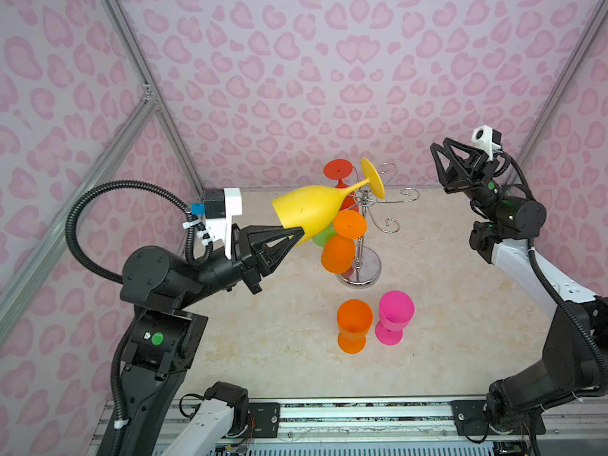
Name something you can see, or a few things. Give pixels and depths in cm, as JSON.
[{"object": "pink plastic wine glass", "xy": [395, 307], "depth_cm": 76.1}]
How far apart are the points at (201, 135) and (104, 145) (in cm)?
33.6
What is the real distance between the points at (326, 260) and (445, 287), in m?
0.40
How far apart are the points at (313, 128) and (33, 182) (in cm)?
71.2
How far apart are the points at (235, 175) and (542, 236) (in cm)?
110.5
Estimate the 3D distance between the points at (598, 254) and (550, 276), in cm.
48.3
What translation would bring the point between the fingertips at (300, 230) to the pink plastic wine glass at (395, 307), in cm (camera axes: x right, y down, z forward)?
19.2, 19.5, 27.7
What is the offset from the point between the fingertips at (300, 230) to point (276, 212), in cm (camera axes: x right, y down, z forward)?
-3.4, -2.7, -1.0
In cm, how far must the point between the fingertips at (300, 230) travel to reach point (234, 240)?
9.6
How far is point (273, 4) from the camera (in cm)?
80.6
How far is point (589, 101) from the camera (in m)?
0.88
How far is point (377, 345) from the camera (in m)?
0.86
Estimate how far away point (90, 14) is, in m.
0.73
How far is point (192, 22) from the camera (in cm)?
82.5
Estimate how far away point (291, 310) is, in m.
0.93
